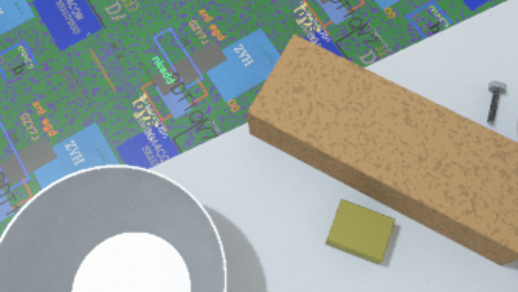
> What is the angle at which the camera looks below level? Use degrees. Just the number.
73
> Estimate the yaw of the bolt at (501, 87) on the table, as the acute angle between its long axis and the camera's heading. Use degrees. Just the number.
22
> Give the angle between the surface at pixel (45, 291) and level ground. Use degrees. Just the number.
60
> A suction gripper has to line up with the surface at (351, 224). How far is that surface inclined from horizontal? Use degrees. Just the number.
0
